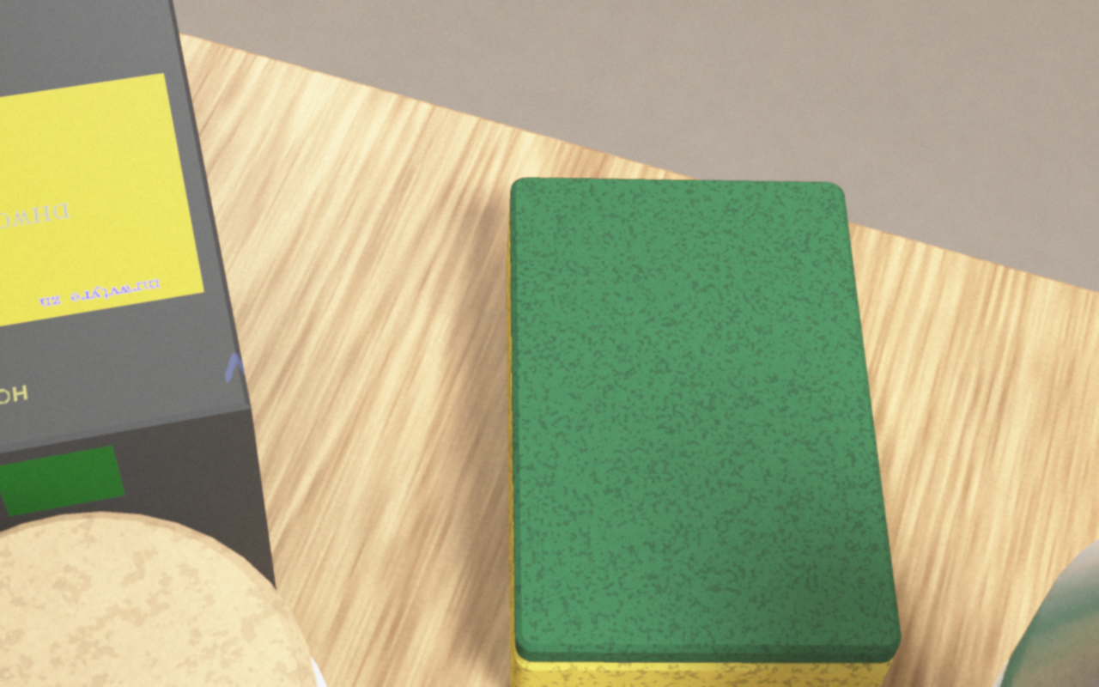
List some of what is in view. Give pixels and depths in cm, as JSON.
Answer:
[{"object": "sponge", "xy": [691, 440], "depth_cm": 34.8}]

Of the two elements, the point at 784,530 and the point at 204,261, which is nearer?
the point at 204,261

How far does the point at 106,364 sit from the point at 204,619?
0.234 feet

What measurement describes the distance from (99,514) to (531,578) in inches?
3.90

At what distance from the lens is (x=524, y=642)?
1.068 feet

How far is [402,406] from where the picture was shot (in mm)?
381

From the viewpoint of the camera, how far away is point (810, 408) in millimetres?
353

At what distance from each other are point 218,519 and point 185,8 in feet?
3.342

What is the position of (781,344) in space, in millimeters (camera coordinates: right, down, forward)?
(42, 0, 360)

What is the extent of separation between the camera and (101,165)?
12.69 inches

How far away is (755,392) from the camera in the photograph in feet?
1.162

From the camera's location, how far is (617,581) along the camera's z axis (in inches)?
13.08

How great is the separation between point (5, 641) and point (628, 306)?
0.503 ft

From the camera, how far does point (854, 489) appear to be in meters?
0.344

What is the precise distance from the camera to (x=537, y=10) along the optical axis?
1.311 m

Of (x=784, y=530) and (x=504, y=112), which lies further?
(x=504, y=112)

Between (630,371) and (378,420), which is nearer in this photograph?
(630,371)

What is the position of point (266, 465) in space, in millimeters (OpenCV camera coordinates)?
(-53, 23, 372)
